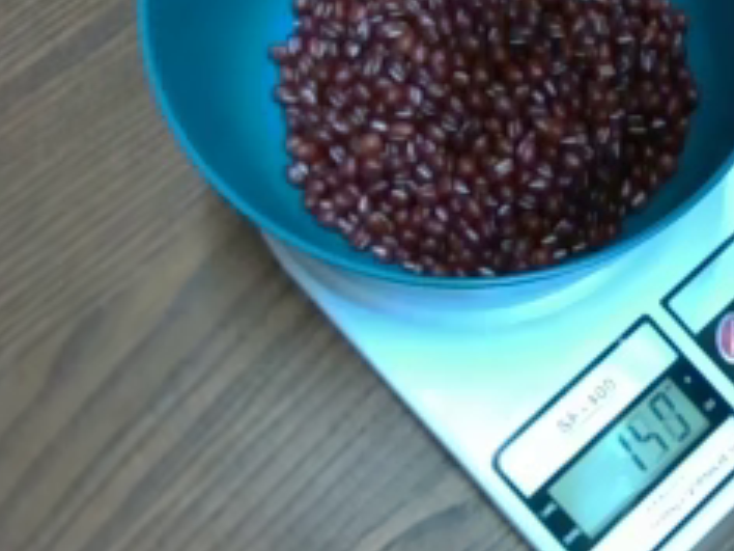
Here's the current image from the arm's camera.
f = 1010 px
* **the spot at pixel x=520, y=477 camera depth:** 298 mm
* **the spot at pixel x=390, y=70 distance to camera:** 311 mm
* **farther object (the spot at pixel x=4, y=35 | the spot at pixel x=393, y=322):** The spot at pixel x=4, y=35
* **the spot at pixel x=73, y=499 depth from viewpoint:** 337 mm
